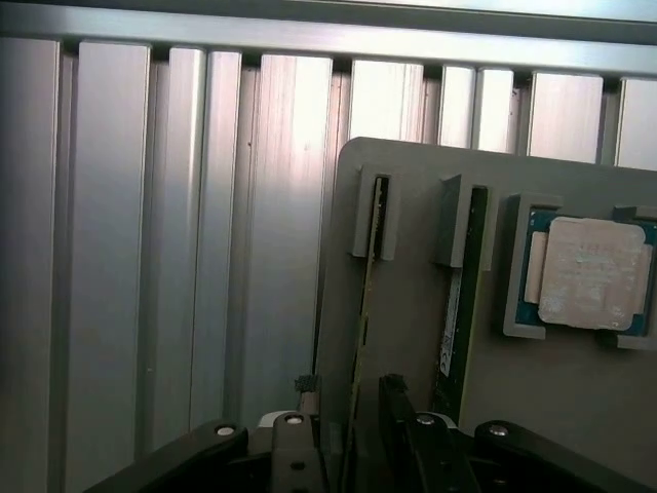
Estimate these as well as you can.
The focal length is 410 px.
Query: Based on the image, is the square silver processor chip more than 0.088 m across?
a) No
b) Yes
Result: a)
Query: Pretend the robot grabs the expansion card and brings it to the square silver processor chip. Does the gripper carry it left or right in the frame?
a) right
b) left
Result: a)
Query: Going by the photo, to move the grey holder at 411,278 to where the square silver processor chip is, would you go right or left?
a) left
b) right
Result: b)
